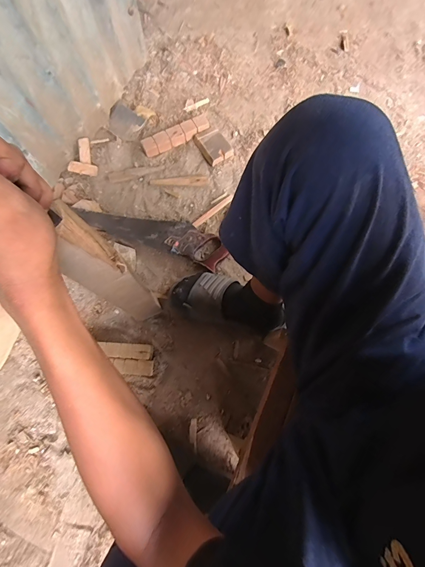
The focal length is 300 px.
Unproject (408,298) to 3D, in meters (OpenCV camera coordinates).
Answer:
(0.203, 0.016, 0.309)

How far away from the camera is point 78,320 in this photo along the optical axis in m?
0.23

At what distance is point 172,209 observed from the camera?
2.529ft

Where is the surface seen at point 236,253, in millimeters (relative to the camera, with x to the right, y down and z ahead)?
(38, -46, 469)

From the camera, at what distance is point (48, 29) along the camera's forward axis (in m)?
0.58

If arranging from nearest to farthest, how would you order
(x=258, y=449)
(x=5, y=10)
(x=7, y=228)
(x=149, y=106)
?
(x=7, y=228), (x=258, y=449), (x=5, y=10), (x=149, y=106)

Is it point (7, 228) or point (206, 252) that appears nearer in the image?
point (7, 228)

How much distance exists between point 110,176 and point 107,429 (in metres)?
0.69

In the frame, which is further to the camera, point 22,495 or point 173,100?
point 173,100

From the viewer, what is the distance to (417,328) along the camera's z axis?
33.0 cm

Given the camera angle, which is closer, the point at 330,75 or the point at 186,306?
the point at 186,306

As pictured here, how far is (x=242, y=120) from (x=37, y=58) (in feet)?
1.65

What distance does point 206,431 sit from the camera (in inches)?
23.68

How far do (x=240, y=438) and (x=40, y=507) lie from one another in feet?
1.31

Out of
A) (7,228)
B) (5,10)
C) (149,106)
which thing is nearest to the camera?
(7,228)

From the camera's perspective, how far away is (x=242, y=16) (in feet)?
3.48

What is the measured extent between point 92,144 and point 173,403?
686 mm

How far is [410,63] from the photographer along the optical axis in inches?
36.04

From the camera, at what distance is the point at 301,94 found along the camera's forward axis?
87.1 centimetres

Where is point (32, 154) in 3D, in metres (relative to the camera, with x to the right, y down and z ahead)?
(-0.398, -0.285, 0.658)

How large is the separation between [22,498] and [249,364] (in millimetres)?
497

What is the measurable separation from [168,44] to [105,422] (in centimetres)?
106.6

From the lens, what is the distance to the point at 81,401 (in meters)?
0.22
